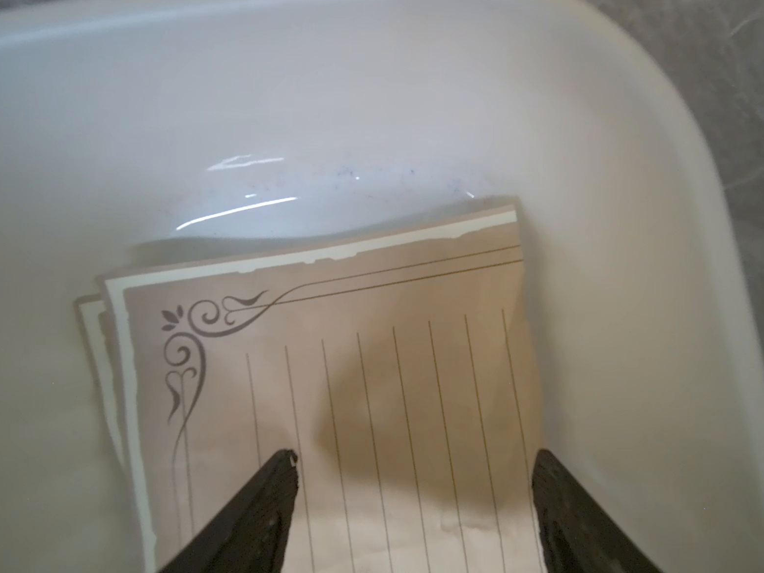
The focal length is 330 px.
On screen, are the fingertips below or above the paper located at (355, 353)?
Below.
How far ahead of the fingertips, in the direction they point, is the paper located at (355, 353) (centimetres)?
~3.3 centimetres.
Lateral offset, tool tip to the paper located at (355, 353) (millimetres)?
19 millimetres left.
